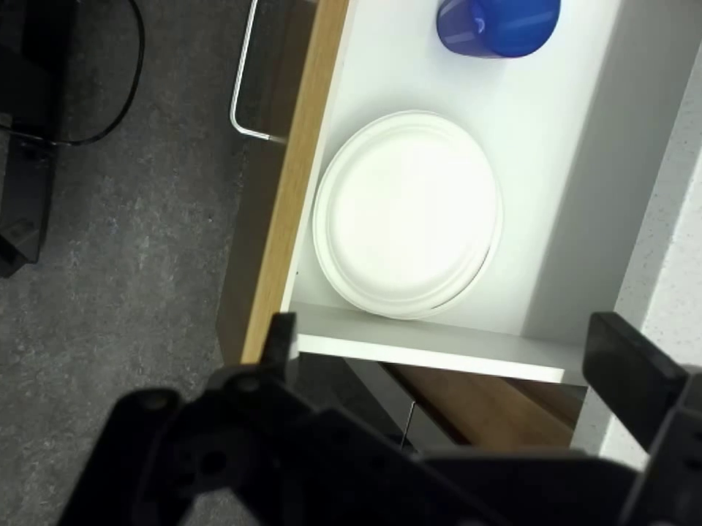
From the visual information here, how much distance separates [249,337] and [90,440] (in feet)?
3.401

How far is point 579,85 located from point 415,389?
0.428 metres

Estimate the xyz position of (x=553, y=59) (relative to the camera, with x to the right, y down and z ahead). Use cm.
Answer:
(18.4, -18.5, 49.5)

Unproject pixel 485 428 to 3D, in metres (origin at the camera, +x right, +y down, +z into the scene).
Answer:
(0.143, 0.177, 0.576)

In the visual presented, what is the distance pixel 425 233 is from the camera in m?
0.476

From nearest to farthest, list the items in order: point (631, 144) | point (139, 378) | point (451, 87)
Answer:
point (451, 87) < point (631, 144) < point (139, 378)

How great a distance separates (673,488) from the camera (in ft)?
0.260

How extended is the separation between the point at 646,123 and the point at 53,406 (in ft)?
3.959

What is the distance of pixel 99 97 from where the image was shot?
3.422 feet

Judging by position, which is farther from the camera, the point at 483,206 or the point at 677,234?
the point at 483,206

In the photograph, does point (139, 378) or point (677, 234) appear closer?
point (677, 234)

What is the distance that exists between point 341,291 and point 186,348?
2.750ft

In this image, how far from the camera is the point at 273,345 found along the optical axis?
0.439 feet

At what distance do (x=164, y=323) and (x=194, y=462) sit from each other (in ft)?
3.727

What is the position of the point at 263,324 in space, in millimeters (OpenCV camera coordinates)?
(-59, 42, 361)

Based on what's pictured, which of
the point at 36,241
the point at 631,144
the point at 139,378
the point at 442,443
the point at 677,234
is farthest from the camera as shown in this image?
the point at 139,378

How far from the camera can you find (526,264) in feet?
1.752

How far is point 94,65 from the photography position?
102.8 cm

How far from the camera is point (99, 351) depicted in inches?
45.26

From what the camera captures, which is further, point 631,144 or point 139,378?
point 139,378

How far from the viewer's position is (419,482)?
0.261 ft

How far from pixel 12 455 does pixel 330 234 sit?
1096mm

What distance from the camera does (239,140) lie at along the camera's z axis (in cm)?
114.2
